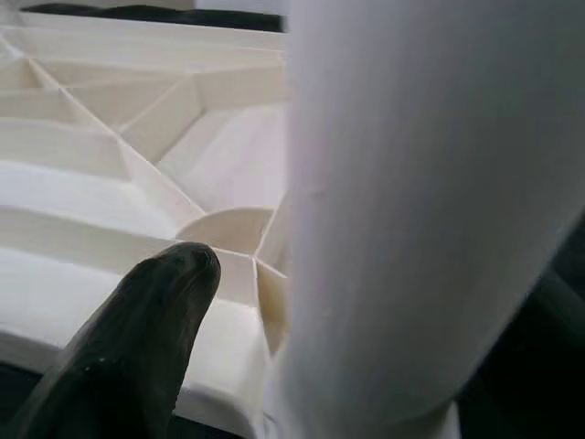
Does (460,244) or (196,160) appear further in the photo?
(196,160)

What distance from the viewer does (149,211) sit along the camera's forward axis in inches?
8.02

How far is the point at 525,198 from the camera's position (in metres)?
0.059

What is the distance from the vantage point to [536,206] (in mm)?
61

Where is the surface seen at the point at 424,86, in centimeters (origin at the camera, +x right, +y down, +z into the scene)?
(2.2, -2.1, 6.0)

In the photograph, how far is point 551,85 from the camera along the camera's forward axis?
49 millimetres

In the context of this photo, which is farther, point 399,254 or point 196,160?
point 196,160

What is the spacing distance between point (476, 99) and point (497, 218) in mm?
20

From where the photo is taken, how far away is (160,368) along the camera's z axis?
63 mm

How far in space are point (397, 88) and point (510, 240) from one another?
0.033m

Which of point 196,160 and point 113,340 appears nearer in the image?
point 113,340

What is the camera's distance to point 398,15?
0.065m

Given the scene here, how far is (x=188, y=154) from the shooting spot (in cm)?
24.8

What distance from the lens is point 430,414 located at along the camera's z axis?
6.4cm

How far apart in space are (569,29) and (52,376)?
8.7cm

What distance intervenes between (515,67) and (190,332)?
0.235ft

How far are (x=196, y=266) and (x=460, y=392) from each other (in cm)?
5.8

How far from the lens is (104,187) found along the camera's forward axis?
225 millimetres

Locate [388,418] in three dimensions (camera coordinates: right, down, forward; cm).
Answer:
(1.7, 3.6, 6.4)

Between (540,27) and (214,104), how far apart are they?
280mm

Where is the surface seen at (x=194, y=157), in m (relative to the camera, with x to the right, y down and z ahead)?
(-0.064, -0.036, 0.245)
